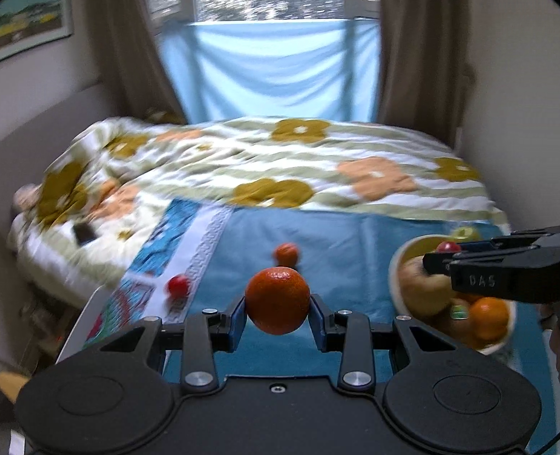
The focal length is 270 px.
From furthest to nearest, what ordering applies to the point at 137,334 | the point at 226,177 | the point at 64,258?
1. the point at 226,177
2. the point at 64,258
3. the point at 137,334

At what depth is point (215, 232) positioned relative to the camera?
1.422 ft

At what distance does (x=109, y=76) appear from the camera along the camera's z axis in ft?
4.171

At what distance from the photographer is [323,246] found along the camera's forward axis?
40.0cm

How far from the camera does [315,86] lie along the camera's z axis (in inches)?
56.46

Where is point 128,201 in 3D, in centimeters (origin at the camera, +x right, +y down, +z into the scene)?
(-55.3, -10.0, 87.2)

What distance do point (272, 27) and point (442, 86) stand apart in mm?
999

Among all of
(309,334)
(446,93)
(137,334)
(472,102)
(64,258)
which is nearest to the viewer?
(137,334)

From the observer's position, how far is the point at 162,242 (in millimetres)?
417

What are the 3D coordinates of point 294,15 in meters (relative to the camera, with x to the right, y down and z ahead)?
(0.081, -1.203, 1.165)

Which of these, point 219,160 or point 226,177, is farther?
point 219,160

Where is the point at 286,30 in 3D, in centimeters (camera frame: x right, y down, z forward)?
(3.6, -112.0, 122.2)

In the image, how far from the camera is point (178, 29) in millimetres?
1221

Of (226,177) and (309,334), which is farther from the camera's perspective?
(226,177)

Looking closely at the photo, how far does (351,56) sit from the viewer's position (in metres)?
1.284

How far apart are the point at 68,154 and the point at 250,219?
0.877 meters

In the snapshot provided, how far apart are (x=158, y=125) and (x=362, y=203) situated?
118.1 cm

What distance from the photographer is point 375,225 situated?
16.94 inches

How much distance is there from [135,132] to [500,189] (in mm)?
1821

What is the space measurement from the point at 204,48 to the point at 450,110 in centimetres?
147.4

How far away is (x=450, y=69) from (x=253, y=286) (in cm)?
158.5

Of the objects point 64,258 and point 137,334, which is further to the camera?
point 64,258

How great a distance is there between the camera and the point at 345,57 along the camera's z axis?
129.5cm
